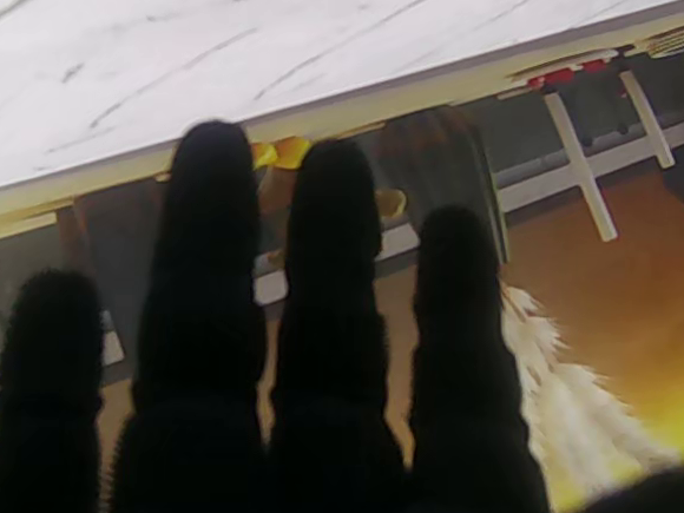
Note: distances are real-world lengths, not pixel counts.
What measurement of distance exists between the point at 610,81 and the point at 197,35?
27.28 inches

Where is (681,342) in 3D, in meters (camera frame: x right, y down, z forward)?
(0.397, 0.099, 0.760)

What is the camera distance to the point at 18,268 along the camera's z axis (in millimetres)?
551

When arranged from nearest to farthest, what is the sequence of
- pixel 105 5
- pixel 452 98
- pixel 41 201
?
pixel 105 5, pixel 41 201, pixel 452 98

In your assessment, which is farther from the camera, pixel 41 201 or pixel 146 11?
pixel 41 201

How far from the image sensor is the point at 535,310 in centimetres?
70.5

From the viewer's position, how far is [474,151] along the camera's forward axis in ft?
2.291

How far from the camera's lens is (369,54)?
0.327 meters

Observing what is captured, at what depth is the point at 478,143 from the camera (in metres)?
0.702

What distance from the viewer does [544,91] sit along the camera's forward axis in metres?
0.747

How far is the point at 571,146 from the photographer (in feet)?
2.484

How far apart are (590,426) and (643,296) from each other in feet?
0.543

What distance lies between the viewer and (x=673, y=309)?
764mm

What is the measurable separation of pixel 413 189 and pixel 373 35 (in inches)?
14.52

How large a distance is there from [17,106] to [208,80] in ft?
0.263

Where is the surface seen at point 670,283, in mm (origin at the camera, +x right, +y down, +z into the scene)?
(391, 31, 768)

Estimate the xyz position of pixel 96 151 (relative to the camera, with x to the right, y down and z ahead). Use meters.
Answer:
(-0.128, -0.055, 0.332)

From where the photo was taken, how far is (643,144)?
2.605ft

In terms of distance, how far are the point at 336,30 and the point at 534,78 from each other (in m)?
0.518

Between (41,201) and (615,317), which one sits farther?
(615,317)

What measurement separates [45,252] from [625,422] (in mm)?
621

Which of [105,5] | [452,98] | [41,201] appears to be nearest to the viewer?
[105,5]
